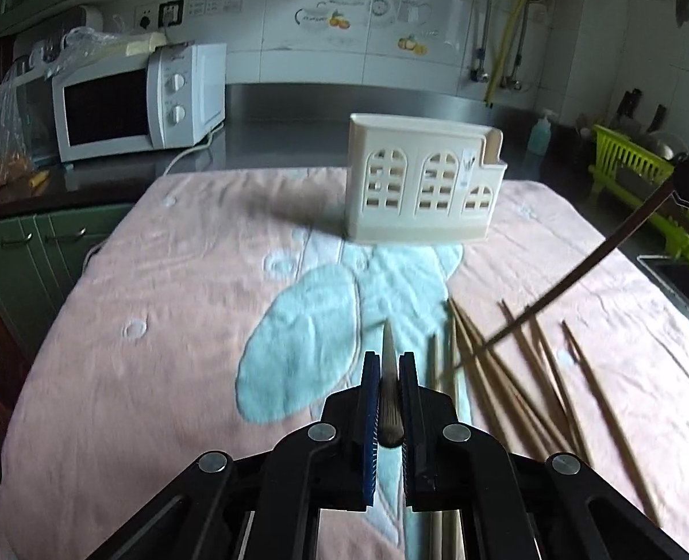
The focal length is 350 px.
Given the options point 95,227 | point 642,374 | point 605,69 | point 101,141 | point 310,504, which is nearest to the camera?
point 310,504

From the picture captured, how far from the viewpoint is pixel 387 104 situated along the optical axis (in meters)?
1.05

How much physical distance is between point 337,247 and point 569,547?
1.263 ft

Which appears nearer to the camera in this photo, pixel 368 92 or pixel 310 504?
pixel 310 504

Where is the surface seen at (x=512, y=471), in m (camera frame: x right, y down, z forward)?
(0.035, 0.042, 0.062)

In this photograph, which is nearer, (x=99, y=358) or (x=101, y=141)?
(x=99, y=358)

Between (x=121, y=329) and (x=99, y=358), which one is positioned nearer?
(x=99, y=358)

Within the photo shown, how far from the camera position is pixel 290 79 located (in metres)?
0.98

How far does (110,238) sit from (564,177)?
104.8 centimetres

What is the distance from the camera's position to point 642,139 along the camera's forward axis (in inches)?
24.76

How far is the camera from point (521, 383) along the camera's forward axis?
26.2 centimetres

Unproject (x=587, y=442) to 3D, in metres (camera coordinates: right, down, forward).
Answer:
(0.186, 0.132, 0.209)

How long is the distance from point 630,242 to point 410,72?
0.84 meters

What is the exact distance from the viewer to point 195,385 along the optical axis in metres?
0.25

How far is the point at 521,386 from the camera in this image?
25.2cm

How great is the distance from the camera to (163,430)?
0.21 meters

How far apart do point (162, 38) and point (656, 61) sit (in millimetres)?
1558

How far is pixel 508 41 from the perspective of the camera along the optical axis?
35.59 inches

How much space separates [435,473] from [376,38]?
1.17 metres

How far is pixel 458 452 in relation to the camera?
0.07 meters

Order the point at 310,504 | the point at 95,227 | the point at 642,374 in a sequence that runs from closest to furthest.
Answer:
1. the point at 310,504
2. the point at 642,374
3. the point at 95,227

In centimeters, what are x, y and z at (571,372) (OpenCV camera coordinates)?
(20.5, 8.7, 26.9)

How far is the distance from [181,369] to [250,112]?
3.223 feet
